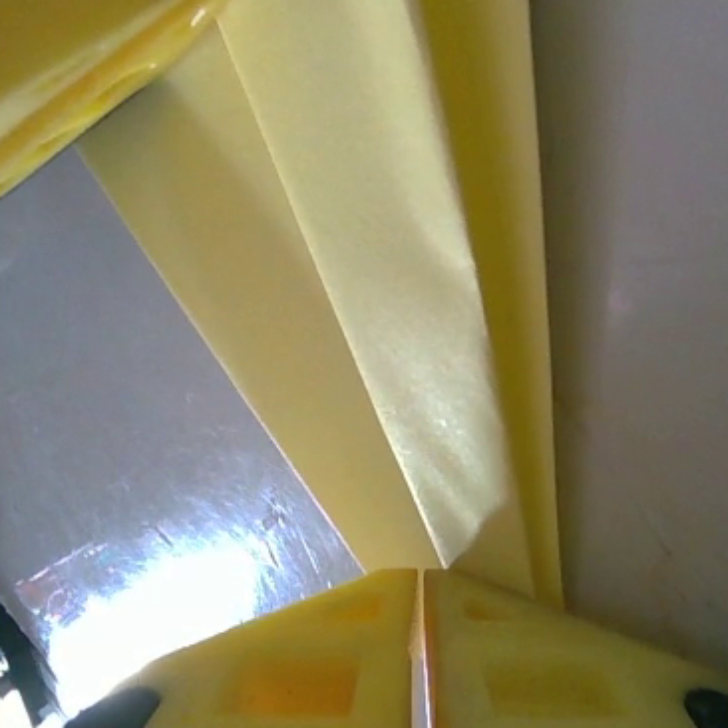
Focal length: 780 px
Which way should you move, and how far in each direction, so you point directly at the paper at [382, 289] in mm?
About 5 millimeters left and 40 millimeters up.
